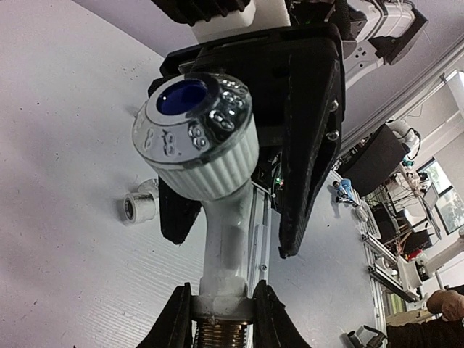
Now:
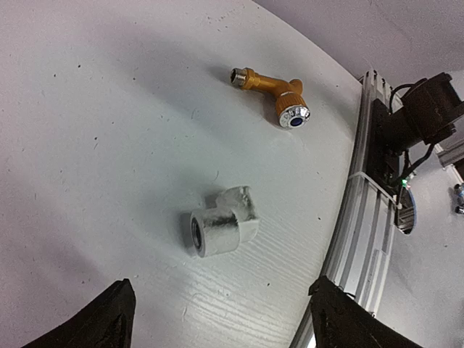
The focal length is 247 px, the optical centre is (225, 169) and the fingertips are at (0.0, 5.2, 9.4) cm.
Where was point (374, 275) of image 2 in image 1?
[259, 240]
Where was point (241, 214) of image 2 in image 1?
[155, 194]
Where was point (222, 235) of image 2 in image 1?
[145, 204]
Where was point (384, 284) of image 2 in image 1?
[270, 246]
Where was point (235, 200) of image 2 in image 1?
[151, 186]
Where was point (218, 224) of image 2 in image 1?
[142, 198]
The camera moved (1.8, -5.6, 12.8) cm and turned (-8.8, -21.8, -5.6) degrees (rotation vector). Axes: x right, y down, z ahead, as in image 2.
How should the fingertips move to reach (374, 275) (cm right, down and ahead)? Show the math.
In image 1: (259, 240)
Lens distortion: too large to triangulate
Depth ≈ 24.1 cm
Right of the camera ≈ 17.8 cm
Down from the camera ≈ 12.7 cm
Offset = (right, down, depth) − fingertips = (17.8, 12.7, 24.1) − (0.0, 5.2, 9.4) = (17.8, 7.5, 14.7) cm
Would closing now pinch that exact spot? no
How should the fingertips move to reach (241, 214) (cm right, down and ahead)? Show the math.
In image 1: (155, 194)
Lens distortion: small
With the camera's turn undone = (155, 194) rotated by (8.8, 21.8, 5.6) degrees = (251, 153)
Shift in y = 153 − 214 = -61 px
Pixels from centre = 153 − 169 = -16 px
Depth = (focal length × move down − pixels from centre × move ahead) ÷ shift = (247 × (-5.6) − (-16) × 12.8) ÷ (-61) = (-1383.2 − (-204.8)) ÷ (-61) = -1178.4 ÷ (-61) = 19.3 cm
Right of the camera = (x − centre x) × depth ÷ focal length = (241 − 225) × 19.3 ÷ 247 = 1.3 cm
Down from the camera = (y − centre y) × depth ÷ focal length = (214 − 169) × 19.3 ÷ 247 = 3.5 cm
Offset = (right, down, depth) − fingertips = (1.3, 3.5, 19.3) − (0.0, 5.2, 9.4) = (1.3, -1.7, 9.9) cm
Would closing now pinch that exact spot? no
